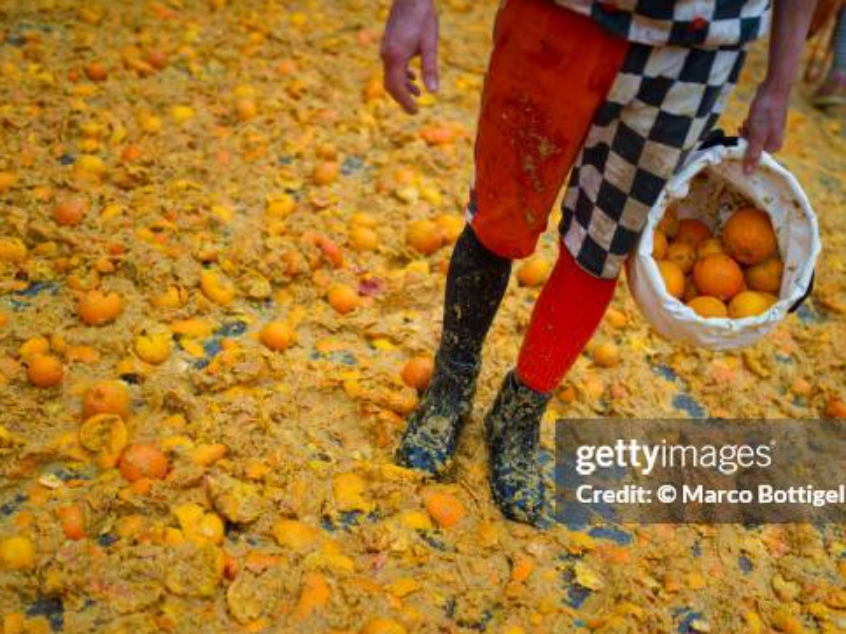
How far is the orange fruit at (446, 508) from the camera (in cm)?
190.8
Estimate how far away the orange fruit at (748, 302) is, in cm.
155.1
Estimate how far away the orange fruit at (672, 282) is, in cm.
156.2
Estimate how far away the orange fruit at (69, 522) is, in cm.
165.4
